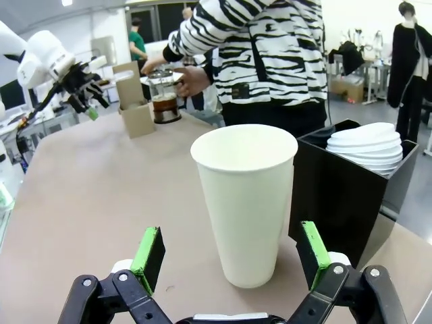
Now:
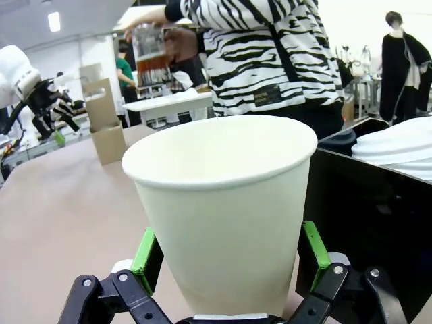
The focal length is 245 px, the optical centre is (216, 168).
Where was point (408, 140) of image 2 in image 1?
[358, 140]
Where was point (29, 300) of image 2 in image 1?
[85, 247]
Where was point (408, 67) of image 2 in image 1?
[417, 57]
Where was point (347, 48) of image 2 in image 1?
[360, 31]
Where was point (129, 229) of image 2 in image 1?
[164, 190]
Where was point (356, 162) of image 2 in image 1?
[322, 151]
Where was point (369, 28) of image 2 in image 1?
[383, 14]
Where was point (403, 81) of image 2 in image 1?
[411, 70]
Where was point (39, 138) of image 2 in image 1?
[54, 110]
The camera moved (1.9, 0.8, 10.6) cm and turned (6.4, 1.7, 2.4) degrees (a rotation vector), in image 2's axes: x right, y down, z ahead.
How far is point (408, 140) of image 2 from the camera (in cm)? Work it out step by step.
Same point in image 1: (358, 140)
Lens distortion: too large to triangulate
Estimated depth ≈ 11.4 cm
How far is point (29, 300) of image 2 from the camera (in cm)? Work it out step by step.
Same point in image 1: (85, 247)
Lens distortion: too large to triangulate
Estimated depth ≈ 19.6 cm
